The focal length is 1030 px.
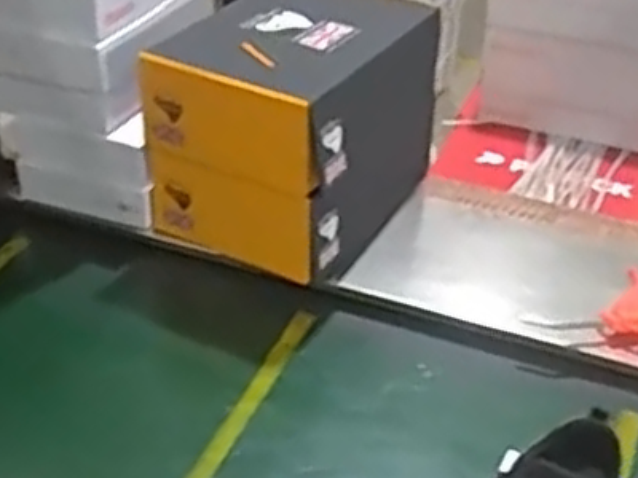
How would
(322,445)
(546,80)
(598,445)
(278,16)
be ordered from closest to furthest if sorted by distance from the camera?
(598,445) < (322,445) < (278,16) < (546,80)

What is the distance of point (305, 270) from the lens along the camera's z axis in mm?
1129

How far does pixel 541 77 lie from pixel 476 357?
2.569ft

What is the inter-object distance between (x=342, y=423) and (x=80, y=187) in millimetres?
448

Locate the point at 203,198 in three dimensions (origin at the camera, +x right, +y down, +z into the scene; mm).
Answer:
(-129, -45, 1162)

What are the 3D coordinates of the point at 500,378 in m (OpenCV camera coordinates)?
(0.187, 0.145, 1.057)

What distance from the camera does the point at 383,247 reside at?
53.19 inches

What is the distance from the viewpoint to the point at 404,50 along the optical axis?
3.864 feet

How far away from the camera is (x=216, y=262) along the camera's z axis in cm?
120.9

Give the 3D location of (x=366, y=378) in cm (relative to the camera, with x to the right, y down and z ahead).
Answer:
(4.9, 14.4, 105.3)

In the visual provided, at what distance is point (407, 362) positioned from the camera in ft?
3.515

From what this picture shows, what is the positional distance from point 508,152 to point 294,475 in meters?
0.927

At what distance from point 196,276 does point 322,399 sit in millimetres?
267

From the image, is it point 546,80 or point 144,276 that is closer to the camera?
point 144,276

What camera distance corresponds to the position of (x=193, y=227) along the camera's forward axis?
3.880ft

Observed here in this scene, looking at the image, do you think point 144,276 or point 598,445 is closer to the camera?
point 598,445

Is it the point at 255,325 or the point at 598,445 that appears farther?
the point at 255,325

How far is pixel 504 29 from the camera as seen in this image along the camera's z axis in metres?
1.689

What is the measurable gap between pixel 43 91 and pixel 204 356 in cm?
35.3

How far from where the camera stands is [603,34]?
1.670 m

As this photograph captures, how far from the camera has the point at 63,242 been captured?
1218 millimetres

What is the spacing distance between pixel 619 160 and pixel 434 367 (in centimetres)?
76.8

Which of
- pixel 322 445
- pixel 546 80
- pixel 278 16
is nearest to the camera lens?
pixel 322 445
